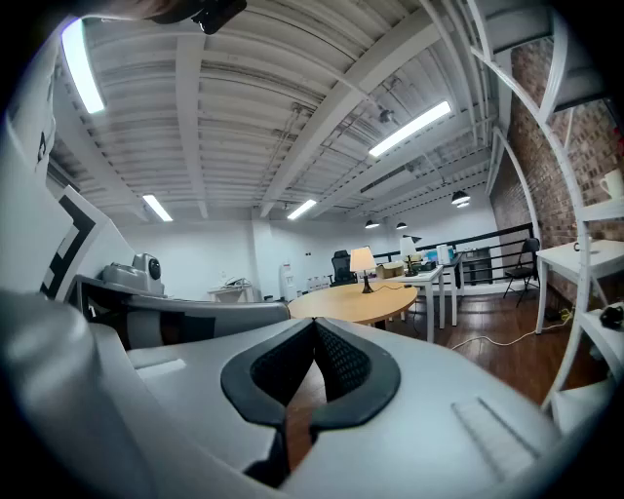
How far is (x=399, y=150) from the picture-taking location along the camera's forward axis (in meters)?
2.418

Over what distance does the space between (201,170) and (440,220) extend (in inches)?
279.82

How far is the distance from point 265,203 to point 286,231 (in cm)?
138.2

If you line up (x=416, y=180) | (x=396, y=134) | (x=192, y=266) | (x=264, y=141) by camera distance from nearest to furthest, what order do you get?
(x=396, y=134) < (x=264, y=141) < (x=192, y=266) < (x=416, y=180)

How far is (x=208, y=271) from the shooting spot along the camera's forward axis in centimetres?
342.6

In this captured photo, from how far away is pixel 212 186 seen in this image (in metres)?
2.771

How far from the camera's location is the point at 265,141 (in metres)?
1.994

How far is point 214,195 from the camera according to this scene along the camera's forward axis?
10.229 ft

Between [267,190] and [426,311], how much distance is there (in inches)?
160.80

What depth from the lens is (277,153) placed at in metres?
2.297

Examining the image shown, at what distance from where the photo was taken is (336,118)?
139.7cm

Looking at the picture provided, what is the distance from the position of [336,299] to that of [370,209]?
4.919 meters

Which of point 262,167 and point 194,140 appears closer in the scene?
point 194,140

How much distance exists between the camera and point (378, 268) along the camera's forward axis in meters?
1.548

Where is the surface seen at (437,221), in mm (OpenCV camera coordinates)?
(4634, -886, 4508)

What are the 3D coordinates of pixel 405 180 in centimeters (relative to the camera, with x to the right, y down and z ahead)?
(230.4, -162.7, 317.1)

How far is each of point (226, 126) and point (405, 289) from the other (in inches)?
108.62

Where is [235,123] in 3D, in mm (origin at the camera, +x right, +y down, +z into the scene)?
(-1056, -1656, 1506)

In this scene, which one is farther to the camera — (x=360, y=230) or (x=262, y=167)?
(x=360, y=230)

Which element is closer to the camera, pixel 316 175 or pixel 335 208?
pixel 316 175

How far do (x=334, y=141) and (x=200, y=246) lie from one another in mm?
4053

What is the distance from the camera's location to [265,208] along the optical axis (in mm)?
3773

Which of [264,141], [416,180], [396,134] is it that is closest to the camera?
[396,134]
